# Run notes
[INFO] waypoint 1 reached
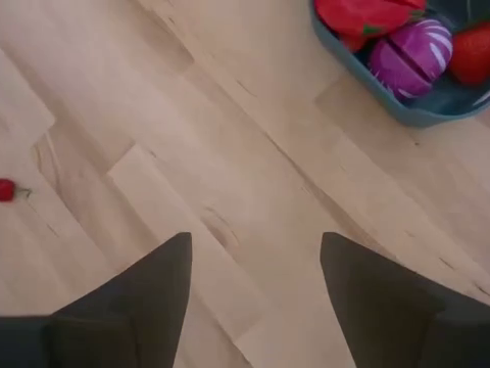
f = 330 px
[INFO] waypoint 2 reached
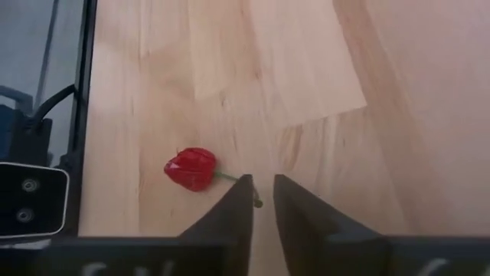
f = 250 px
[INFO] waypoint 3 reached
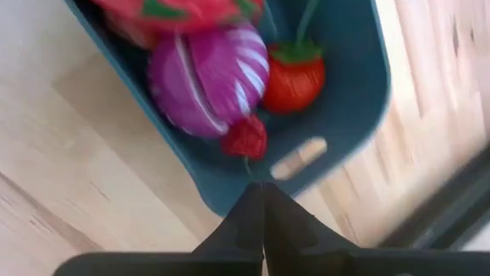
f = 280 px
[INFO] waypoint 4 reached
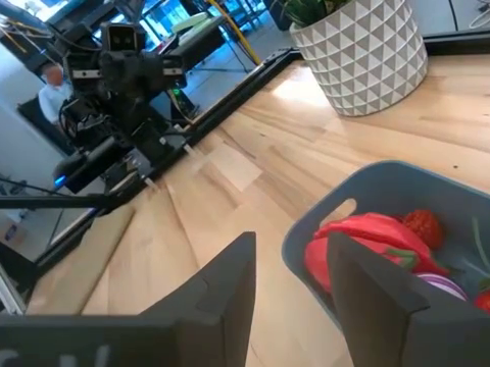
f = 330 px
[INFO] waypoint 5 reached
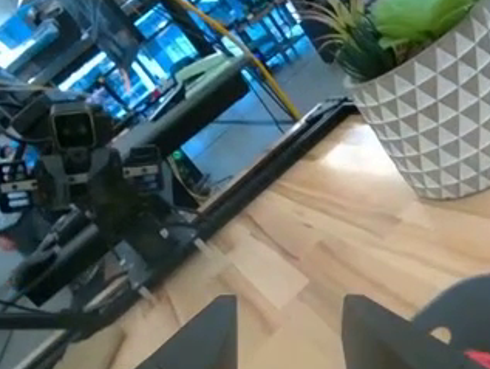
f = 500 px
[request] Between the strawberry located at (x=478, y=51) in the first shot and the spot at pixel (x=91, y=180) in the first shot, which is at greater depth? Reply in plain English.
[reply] Looks like the spot at pixel (x=91, y=180) in the first shot.
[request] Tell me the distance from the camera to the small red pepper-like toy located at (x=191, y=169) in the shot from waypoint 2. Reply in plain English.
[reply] Its depth is about 12.3 cm.
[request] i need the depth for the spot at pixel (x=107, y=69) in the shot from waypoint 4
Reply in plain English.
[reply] The spot at pixel (x=107, y=69) in the shot from waypoint 4 sits about 49.4 cm away.
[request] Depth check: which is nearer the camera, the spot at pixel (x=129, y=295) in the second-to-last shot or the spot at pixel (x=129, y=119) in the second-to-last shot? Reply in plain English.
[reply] The spot at pixel (x=129, y=295) in the second-to-last shot, by the look of it.
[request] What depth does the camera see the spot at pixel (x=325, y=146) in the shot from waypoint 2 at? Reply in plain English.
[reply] The depth is 11.7 cm.
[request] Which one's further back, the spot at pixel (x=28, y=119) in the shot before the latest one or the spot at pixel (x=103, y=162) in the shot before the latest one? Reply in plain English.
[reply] The spot at pixel (x=28, y=119) in the shot before the latest one, it's more distant.
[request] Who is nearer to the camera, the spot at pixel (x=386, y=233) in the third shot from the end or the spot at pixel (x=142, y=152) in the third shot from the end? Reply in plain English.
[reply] The spot at pixel (x=142, y=152) in the third shot from the end is closer.
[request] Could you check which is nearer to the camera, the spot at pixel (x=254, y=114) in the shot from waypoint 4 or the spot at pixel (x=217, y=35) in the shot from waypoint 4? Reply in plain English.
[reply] It looks like the spot at pixel (x=254, y=114) in the shot from waypoint 4 is nearer.
